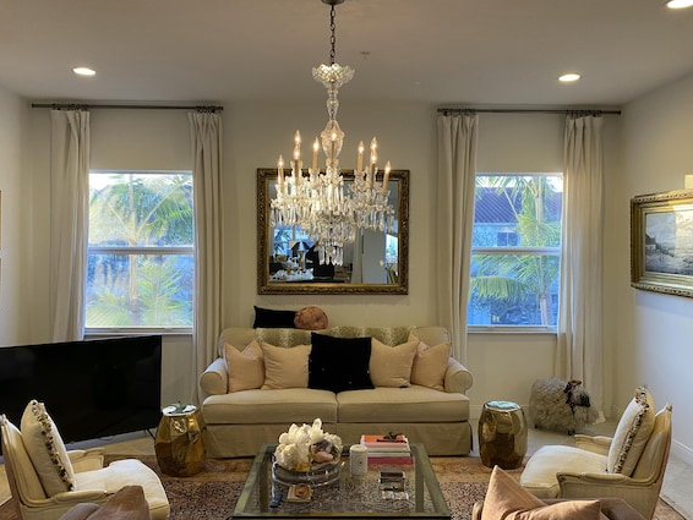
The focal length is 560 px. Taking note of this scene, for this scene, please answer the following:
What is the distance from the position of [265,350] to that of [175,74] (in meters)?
2.24

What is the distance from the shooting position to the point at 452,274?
16.5ft

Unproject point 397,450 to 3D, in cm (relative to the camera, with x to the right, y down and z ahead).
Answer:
(29, 109, 318)

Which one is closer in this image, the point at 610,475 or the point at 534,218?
the point at 610,475

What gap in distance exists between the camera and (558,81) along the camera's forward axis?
14.3 ft

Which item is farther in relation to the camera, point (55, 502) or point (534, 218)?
point (534, 218)

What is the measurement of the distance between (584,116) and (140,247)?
4.23m

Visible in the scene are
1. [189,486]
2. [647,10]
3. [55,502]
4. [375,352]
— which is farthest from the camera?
[375,352]

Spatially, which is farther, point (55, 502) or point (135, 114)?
point (135, 114)

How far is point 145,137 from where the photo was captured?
506cm

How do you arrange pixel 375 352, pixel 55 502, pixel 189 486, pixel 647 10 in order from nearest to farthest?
1. pixel 55 502
2. pixel 647 10
3. pixel 189 486
4. pixel 375 352

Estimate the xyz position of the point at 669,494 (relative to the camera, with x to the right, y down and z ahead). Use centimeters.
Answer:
(208, 151, 359)

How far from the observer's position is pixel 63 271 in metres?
4.86

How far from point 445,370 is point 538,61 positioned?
95.2 inches

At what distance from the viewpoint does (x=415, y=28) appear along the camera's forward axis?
10.9 ft

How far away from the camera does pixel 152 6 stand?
9.83 feet

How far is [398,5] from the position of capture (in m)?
2.98

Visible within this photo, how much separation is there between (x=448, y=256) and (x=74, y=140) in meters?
3.47

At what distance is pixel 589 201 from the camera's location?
5.10 m

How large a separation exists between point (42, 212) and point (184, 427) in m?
2.57

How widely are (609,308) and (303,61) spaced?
140 inches

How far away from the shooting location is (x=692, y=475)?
3.90m

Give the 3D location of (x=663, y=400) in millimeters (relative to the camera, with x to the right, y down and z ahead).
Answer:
(2561, 1140, 4521)
